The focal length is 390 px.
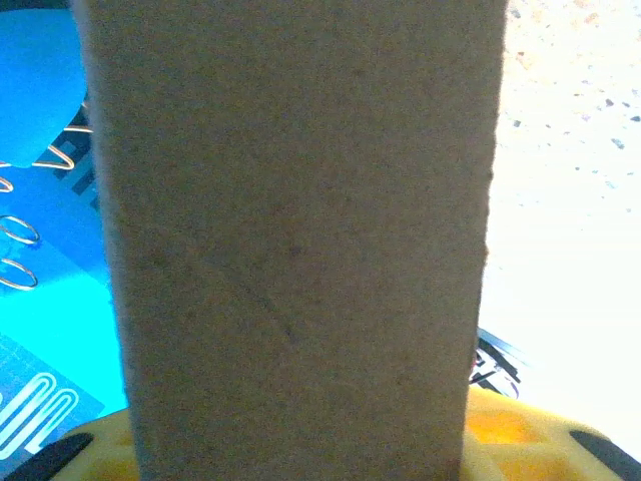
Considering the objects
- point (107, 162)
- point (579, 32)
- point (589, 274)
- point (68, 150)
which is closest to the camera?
point (107, 162)

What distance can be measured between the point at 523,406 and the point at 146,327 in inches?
2.57

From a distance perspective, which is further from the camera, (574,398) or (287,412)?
(574,398)

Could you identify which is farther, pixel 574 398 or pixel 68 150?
pixel 68 150

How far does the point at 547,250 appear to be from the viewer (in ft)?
0.50

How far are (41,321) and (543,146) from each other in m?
0.91

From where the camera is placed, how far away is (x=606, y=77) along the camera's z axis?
0.07 metres

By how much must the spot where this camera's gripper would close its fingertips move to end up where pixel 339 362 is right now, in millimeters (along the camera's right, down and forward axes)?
(1, -19, -40)

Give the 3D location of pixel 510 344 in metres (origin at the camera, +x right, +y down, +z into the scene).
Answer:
(0.177, 0.094, 0.366)

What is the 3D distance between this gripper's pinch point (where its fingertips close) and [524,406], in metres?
0.04

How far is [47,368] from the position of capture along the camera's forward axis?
2.514 feet

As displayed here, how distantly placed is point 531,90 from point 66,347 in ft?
2.99

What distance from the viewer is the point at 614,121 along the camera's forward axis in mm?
81

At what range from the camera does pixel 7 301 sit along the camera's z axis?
0.75 metres

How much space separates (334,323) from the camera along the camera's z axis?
5.2cm

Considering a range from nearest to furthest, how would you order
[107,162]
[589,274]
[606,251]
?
[107,162]
[606,251]
[589,274]

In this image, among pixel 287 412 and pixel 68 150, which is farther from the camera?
pixel 68 150

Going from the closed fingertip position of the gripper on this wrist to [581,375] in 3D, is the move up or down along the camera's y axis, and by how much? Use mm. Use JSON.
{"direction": "down", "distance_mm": 54}

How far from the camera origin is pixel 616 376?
20.8 cm

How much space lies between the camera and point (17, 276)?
0.75 metres

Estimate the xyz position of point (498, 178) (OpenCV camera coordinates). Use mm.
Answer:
(62, -23, 137)

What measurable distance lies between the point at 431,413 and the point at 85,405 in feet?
3.05

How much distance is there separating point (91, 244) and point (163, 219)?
2.750 ft

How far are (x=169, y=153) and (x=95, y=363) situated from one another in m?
0.89

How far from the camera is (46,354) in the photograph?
76.5 cm

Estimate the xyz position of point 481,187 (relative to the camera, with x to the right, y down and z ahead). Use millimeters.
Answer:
(21, -7, 50)

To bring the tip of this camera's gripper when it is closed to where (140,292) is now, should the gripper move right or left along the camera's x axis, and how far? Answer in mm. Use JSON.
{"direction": "left", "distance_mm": 23}
